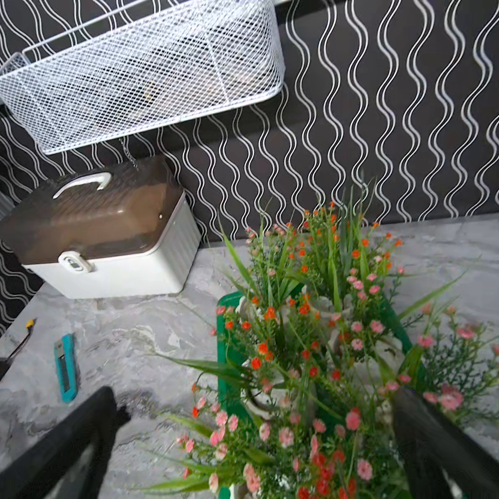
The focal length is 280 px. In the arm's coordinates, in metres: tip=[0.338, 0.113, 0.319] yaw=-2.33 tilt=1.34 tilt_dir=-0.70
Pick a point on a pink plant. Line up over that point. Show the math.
Pink plant: at (365, 468)
Spot straight below the gripper: below the image
Error right in the image ≈ 0.035 m
Error up in the image ≈ 0.018 m
Image right, in the arm's axes = (cos(yaw), sin(yaw)) = (cos(-2.33), sin(-2.33)) = (-0.688, -0.725)
Image up, in the arm's axes = (-sin(yaw), cos(yaw)) = (0.725, -0.688)
Move = error right · image right + error up · image up = 0.035 · (-0.688, -0.725) + 0.018 · (0.725, -0.688) = (-0.011, -0.038) m
Goal = tip + move = (0.338, 0.113) + (-0.011, -0.038) = (0.327, 0.075) m
Length of the move = √((-0.011)² + (-0.038)²) = 0.040 m
Lined up already (within 0.02 m)? 0.040 ≥ 0.02, so no
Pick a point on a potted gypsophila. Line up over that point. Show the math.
Potted gypsophila: at (257, 448)
Spot straight below the gripper: below the image
Error right in the image ≈ -0.046 m
Error up in the image ≈ 0.035 m
Image right, in the arm's axes = (cos(yaw), sin(yaw)) = (cos(-2.33), sin(-2.33)) = (-0.688, -0.725)
Image up, in the arm's axes = (-sin(yaw), cos(yaw)) = (0.725, -0.688)
Move = error right · image right + error up · image up = -0.046 · (-0.688, -0.725) + 0.035 · (0.725, -0.688) = (0.057, 0.009) m
Goal = tip + move = (0.338, 0.113) + (0.057, 0.009) = (0.395, 0.122) m
Length of the move = √(0.057² + 0.009²) = 0.058 m
Lined up already (within 0.02 m)? 0.058 ≥ 0.02, so no
